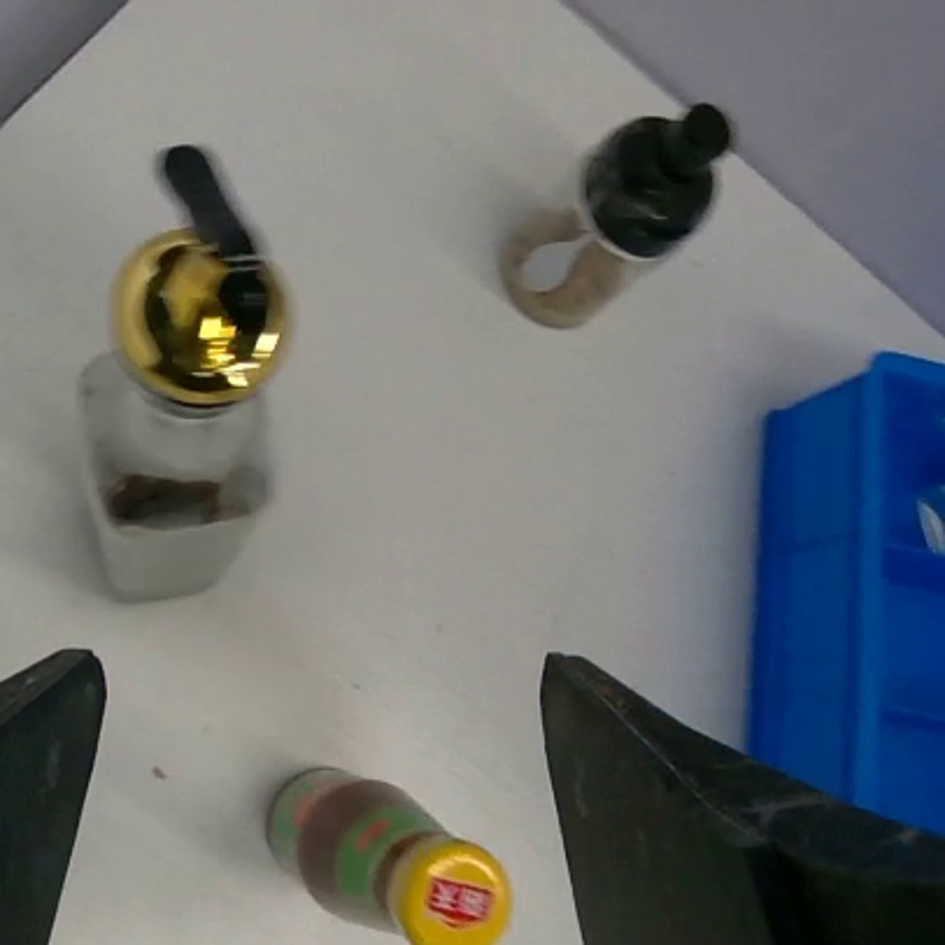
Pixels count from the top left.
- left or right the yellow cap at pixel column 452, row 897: Right.
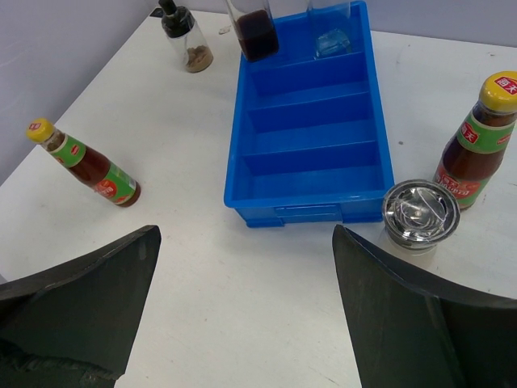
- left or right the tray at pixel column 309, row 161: Right.
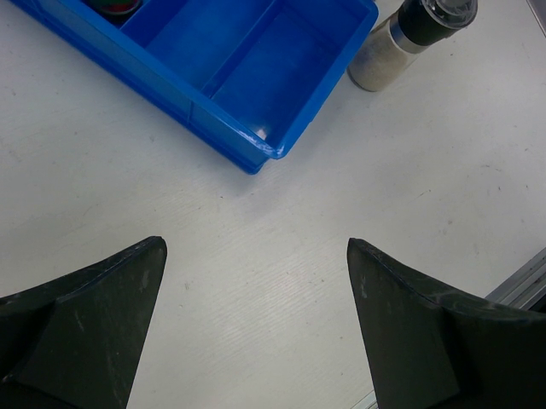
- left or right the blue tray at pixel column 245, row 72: Left.
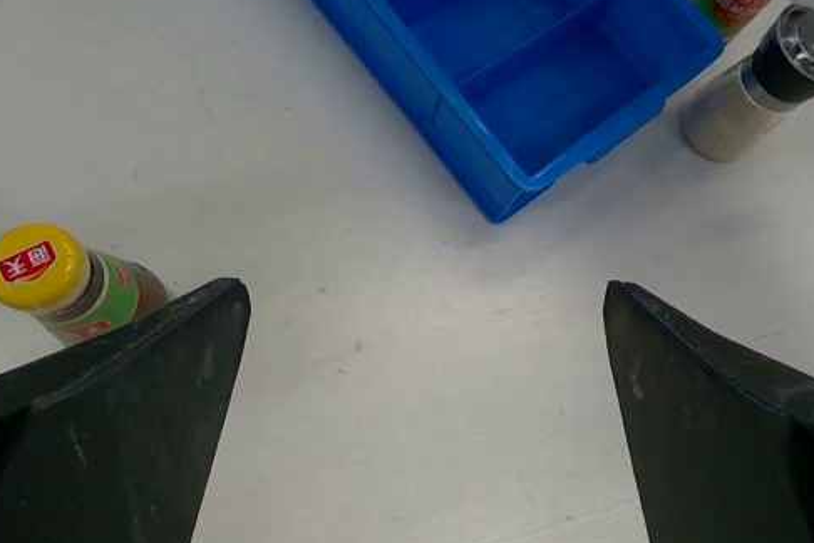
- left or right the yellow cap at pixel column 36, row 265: Left.
